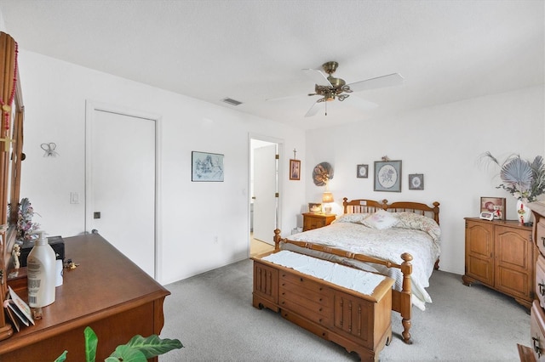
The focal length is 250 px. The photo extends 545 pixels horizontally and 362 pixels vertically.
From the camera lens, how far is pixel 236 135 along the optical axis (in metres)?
4.05

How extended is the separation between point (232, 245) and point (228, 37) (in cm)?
302

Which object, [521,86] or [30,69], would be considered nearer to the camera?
[30,69]

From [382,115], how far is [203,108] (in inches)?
119

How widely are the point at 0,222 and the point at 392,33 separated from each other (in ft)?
8.38

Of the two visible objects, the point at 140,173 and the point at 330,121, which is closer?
the point at 140,173

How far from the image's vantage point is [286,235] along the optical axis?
5.08 m

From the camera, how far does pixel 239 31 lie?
1949mm

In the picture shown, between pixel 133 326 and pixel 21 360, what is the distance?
1.10 ft

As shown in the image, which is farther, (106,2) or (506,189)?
(506,189)

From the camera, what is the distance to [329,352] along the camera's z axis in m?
1.99

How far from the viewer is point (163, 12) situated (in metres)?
1.74

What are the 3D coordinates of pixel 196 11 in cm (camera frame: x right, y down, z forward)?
(-53, -119, 173)

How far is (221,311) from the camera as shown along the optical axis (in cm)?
258

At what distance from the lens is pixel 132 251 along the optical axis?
9.77 ft

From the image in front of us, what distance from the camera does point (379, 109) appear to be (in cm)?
392

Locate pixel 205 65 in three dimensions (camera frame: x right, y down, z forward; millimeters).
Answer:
(-679, -1181, 2510)

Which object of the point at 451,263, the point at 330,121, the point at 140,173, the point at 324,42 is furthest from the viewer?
the point at 330,121

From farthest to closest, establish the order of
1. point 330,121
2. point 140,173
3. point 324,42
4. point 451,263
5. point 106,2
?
point 330,121
point 451,263
point 140,173
point 324,42
point 106,2

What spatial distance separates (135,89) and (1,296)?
274cm

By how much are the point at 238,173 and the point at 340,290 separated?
102 inches

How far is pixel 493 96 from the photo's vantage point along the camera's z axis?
11.0 feet

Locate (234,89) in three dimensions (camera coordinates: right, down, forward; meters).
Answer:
(-0.48, -1.16, 3.14)
